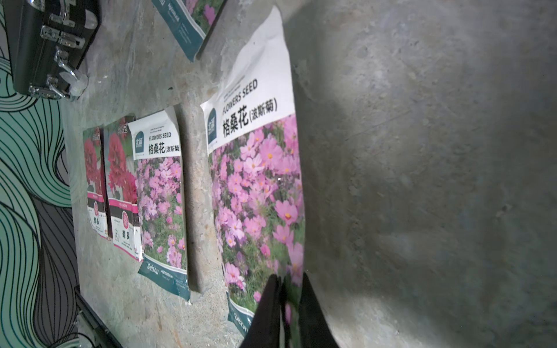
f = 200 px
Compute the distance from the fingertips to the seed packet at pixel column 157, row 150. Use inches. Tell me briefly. It's 7.1 inches.
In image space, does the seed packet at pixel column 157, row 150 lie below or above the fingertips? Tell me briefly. In the image, the seed packet at pixel column 157, row 150 is above the fingertips.
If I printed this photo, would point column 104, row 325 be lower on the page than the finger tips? Yes.
